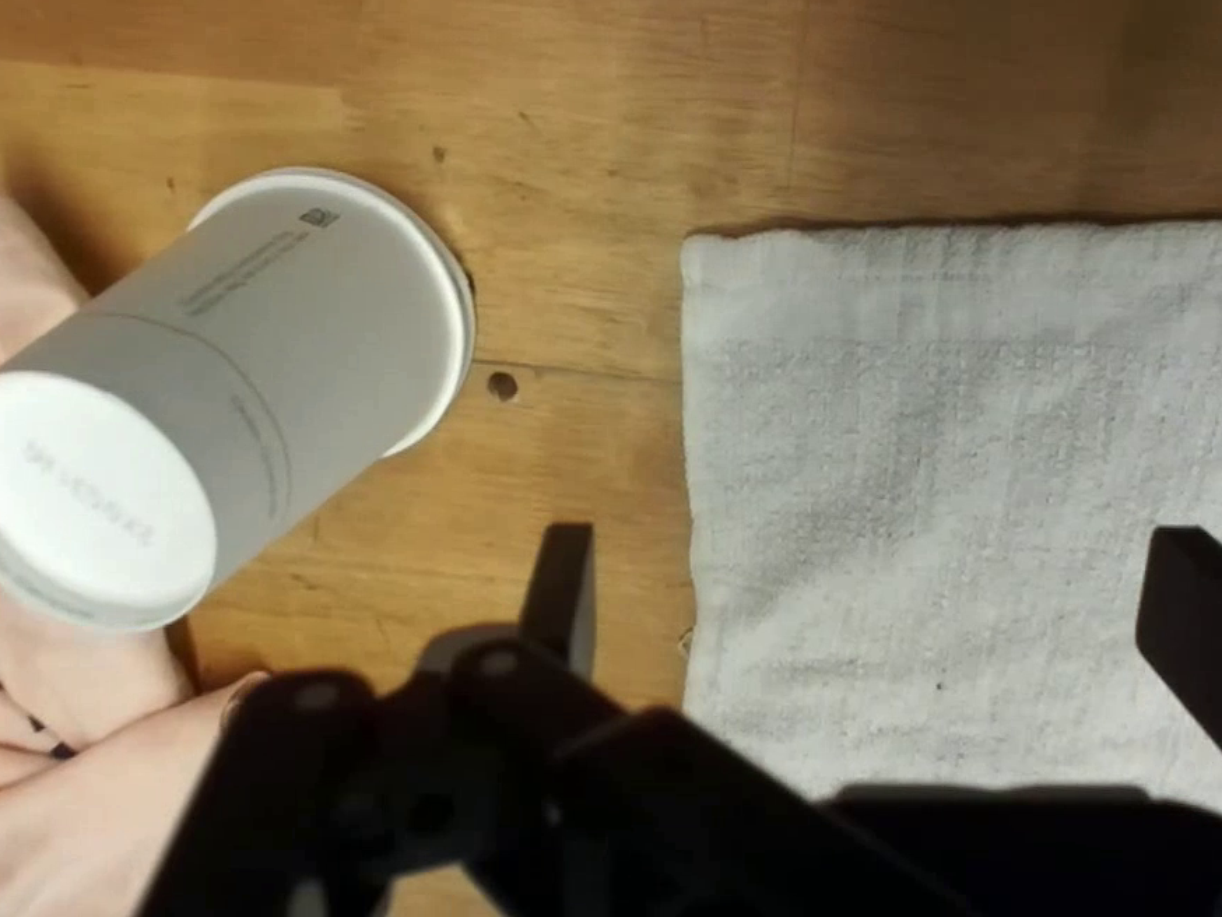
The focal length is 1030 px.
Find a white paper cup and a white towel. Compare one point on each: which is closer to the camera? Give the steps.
White paper cup: at (256, 369), depth ≈ 22.4 cm
White towel: at (983, 397), depth ≈ 29.1 cm
Depths: 22.4 < 29.1
Closer: white paper cup
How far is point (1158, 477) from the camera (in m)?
0.294
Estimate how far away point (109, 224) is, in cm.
31.4
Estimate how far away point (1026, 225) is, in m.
0.272
